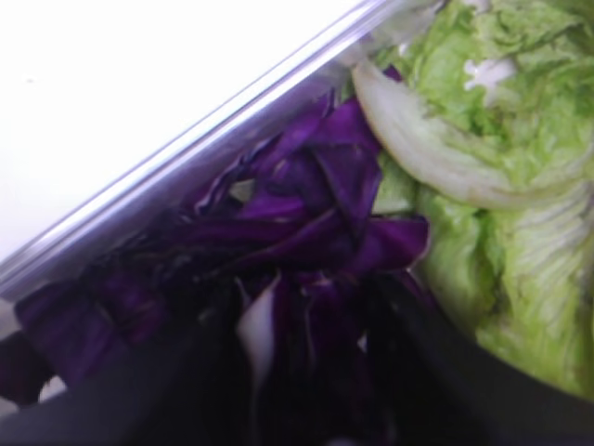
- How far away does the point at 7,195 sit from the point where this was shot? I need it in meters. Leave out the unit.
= 0.125
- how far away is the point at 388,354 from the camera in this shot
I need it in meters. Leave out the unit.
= 0.093
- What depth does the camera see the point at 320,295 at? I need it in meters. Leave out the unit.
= 0.111
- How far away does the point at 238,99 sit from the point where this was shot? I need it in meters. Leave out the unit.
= 0.100
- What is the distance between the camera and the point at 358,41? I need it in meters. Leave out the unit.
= 0.108
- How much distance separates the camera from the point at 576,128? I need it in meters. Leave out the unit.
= 0.127
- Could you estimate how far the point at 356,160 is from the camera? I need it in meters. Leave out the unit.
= 0.110
